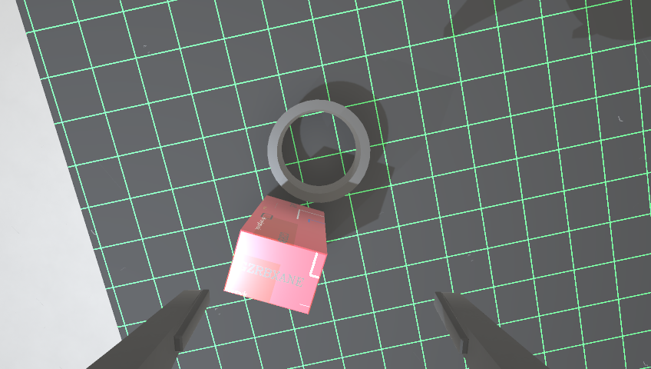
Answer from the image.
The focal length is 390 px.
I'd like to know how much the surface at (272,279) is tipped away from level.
0°

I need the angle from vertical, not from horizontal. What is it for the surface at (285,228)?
0°

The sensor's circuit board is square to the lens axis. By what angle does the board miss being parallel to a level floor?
8°

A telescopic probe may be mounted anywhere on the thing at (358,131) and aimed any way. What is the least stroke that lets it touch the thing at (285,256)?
14 mm

